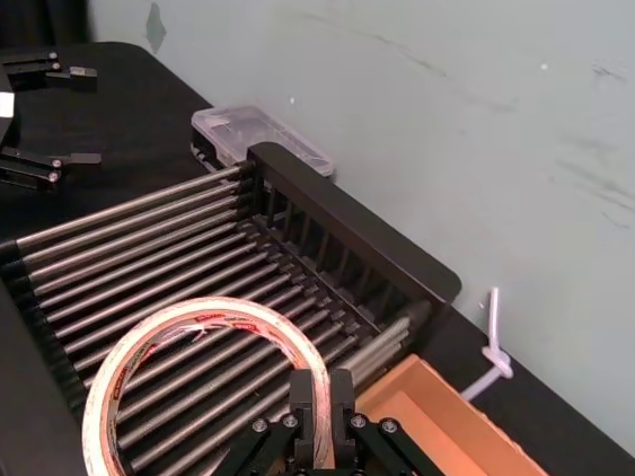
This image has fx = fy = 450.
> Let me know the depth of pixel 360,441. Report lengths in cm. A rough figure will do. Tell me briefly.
15 cm, roughly.
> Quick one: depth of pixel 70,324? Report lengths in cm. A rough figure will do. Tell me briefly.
I'd say 31 cm.
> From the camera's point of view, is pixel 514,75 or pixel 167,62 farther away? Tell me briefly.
It's pixel 167,62.
